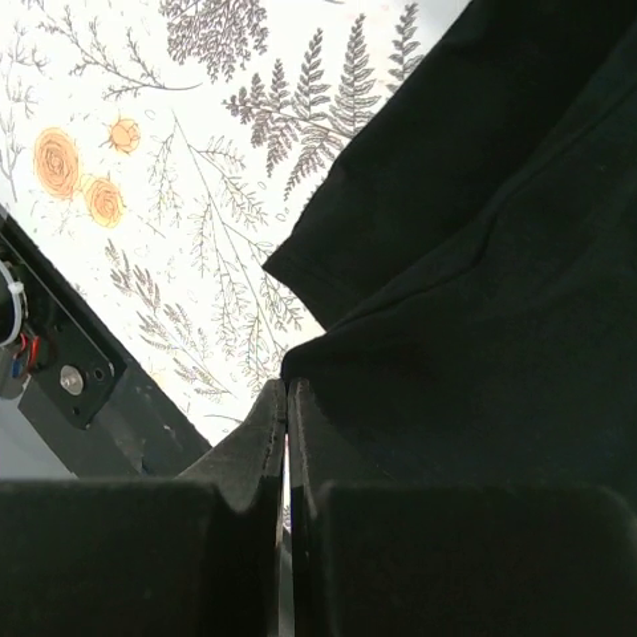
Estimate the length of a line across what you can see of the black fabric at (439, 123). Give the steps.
Real size: about 5.2 cm
Endpoints: (400, 89), (503, 179)
Size in pixels = sqrt((503 - 400)^2 + (179 - 89)^2) = 137 px
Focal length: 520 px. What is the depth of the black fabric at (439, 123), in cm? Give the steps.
Depth = focal length * real size / size in pixels = 520 * 5.2 / 137 = 19.7 cm
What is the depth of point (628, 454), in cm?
20.0
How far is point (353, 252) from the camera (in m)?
0.223
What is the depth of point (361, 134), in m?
0.208
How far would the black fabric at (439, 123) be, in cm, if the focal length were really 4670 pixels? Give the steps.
Depth = focal length * real size / size in pixels = 4670 * 5.2 / 137 = 177.3 cm
